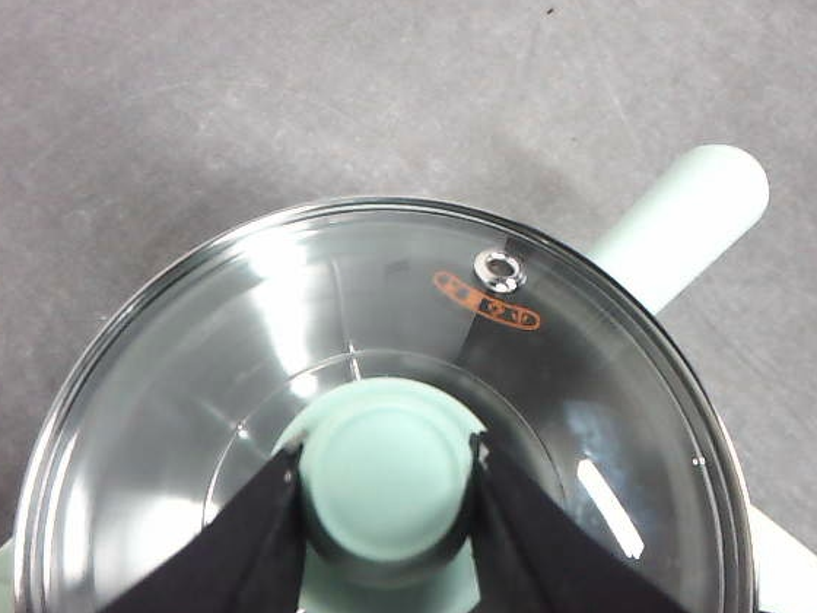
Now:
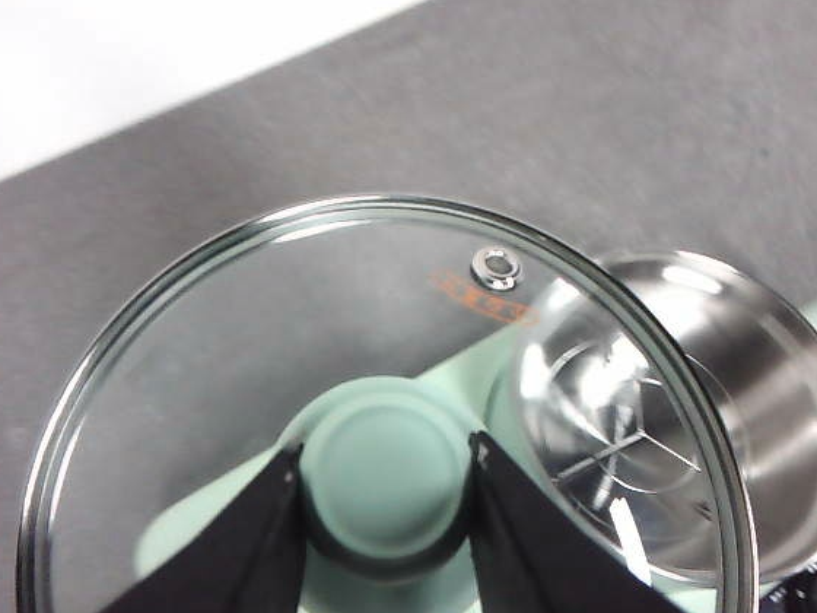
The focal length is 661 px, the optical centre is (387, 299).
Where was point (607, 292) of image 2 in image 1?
moved
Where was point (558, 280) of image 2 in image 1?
moved
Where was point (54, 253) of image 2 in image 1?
out of view
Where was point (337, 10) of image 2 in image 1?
out of view
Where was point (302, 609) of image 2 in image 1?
moved
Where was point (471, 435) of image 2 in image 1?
on the gripper
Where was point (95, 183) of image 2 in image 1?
out of view
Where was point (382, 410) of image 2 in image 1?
moved
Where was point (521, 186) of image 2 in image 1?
[221, 137]
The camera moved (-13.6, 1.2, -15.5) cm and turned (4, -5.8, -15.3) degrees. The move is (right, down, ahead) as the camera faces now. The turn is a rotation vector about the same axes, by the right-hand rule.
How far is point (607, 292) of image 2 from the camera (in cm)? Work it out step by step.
Same point in image 1: it moved, so can't triangulate
Estimated depth: about 17.0 cm
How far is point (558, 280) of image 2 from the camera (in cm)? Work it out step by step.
Same point in image 1: it moved, so can't triangulate
Estimated depth: about 17.4 cm
